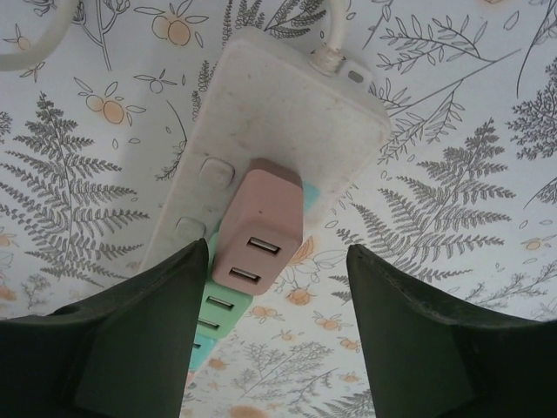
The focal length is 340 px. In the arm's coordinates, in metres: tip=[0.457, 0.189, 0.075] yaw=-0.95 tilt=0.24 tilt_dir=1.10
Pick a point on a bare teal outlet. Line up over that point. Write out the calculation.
Bare teal outlet: at (204, 344)
Where the gripper would land: (276, 251)
Offset right in the picture ≈ -0.036 m
Offset up in the picture ≈ -0.058 m
Picture right, in the arm's axes = (cos(yaw), sin(yaw)) = (cos(-0.95), sin(-0.95)) = (0.582, -0.813)
Picture up, in the arm's axes = (-sin(yaw), cos(yaw)) = (0.813, 0.582)
Move = offset right × picture right + offset up × picture up = -0.036 × (0.582, -0.813) + (-0.058) × (0.813, 0.582) = (-0.068, -0.004) m
New position = tip + move = (0.457, 0.189) + (-0.068, -0.004) = (0.389, 0.185) m
Distance to move = √((-0.068)² + (-0.004)²) = 0.068 m
Already lined up (within 0.02 m)? 0.068 ≥ 0.02, so no
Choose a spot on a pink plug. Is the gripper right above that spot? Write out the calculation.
Pink plug: at (262, 226)
Where the gripper would land: (276, 251)
Offset right in the picture ≈ -0.003 m
Offset up in the picture ≈ 0.025 m
Picture right, in the arm's axes = (cos(yaw), sin(yaw)) = (cos(-0.95), sin(-0.95)) = (0.582, -0.813)
Picture up, in the arm's axes = (-sin(yaw), cos(yaw)) = (0.813, 0.582)
Move = offset right × picture right + offset up × picture up = -0.003 × (0.582, -0.813) + 0.025 × (0.813, 0.582) = (0.019, 0.017) m
New position = tip + move = (0.457, 0.189) + (0.019, 0.017) = (0.476, 0.206) m
Distance to move = √(0.019² + 0.017²) = 0.025 m
Lined up (within 0.02 m)? 0.025 ≥ 0.02, so no
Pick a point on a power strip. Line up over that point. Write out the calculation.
Power strip: at (273, 109)
Where the gripper would land: (276, 251)
Offset right in the picture ≈ -0.005 m
Offset up in the picture ≈ 0.052 m
Picture right, in the arm's axes = (cos(yaw), sin(yaw)) = (cos(-0.95), sin(-0.95)) = (0.582, -0.813)
Picture up, in the arm's axes = (-sin(yaw), cos(yaw)) = (0.813, 0.582)
Move = offset right × picture right + offset up × picture up = -0.005 × (0.582, -0.813) + 0.052 × (0.813, 0.582) = (0.039, 0.034) m
New position = tip + move = (0.457, 0.189) + (0.039, 0.034) = (0.496, 0.223) m
Distance to move = √(0.039² + 0.034²) = 0.052 m
Already lined up (within 0.02 m)? 0.052 ≥ 0.02, so no
